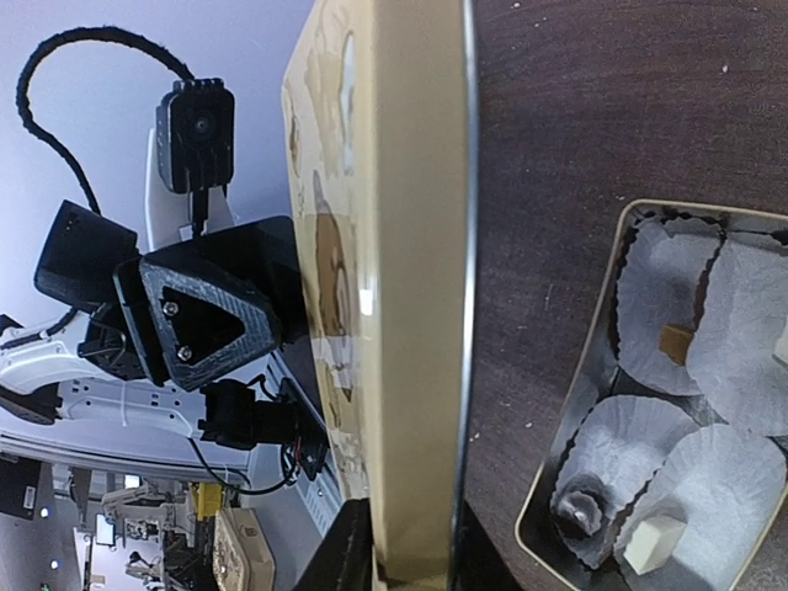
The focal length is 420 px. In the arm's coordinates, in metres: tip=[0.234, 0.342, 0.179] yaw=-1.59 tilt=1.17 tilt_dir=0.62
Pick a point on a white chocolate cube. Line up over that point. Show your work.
White chocolate cube: pixel (653, 544)
Going straight down, the gripper lands at: (658, 466)
Offset right in the image ≈ 0.001 m
Offset up in the image ≈ -0.040 m
Image right, in the arm's axes = (cos(yaw), sin(yaw)) = (cos(-1.59), sin(-1.59)) = (-0.019, -1.000)
Image up, in the arm's axes = (-sin(yaw), cos(yaw)) = (1.000, -0.019)
Move = offset right × image right + offset up × image up = 0.001 × (-0.019, -1.000) + (-0.040) × (1.000, -0.019) = (-0.040, 0.000) m
Target = tip + move = (0.234, 0.342) + (-0.040, 0.000) = (0.194, 0.342) m
Length of the move = √((-0.040)² + 0.000²) = 0.040 m
Already lined up (within 0.02 m)? 0.040 ≥ 0.02, so no
